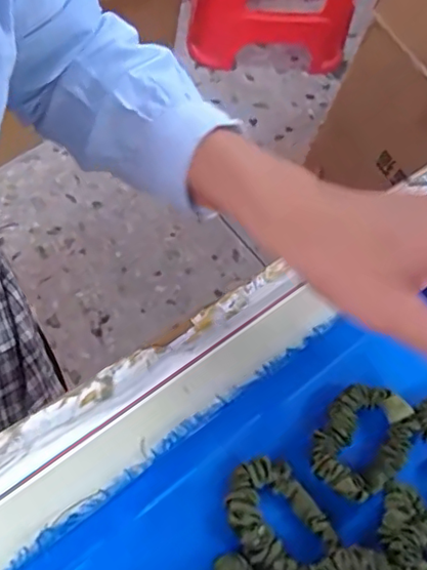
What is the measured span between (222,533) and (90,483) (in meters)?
0.074

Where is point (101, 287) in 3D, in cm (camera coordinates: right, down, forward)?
(-22.2, 0.5, 116.2)

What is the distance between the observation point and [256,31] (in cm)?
149.5

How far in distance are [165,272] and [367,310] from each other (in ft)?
3.024

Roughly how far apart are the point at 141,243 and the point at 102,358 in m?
0.253

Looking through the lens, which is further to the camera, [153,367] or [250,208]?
[153,367]

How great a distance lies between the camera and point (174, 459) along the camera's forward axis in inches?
13.16

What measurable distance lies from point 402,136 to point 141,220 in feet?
1.737

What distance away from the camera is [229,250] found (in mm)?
1248

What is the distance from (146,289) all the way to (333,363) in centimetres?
82.6

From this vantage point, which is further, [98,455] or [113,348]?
[113,348]

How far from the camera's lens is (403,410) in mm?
361

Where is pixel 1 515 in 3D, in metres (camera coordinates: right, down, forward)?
(-0.108, 0.117, 0.300)

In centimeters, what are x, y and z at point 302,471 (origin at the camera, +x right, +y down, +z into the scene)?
(4.8, 10.2, 34.1)

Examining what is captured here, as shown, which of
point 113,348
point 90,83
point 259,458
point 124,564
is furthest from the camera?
point 113,348

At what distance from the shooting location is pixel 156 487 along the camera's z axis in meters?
0.325

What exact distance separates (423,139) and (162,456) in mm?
915

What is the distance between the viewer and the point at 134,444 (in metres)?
0.335

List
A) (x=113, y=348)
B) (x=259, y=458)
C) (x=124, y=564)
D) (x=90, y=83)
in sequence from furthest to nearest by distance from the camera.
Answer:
(x=113, y=348) → (x=90, y=83) → (x=259, y=458) → (x=124, y=564)

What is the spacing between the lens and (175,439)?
0.339m

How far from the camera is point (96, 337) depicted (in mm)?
1127

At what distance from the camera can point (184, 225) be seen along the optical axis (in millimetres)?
1257

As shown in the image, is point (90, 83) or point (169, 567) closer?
point (169, 567)
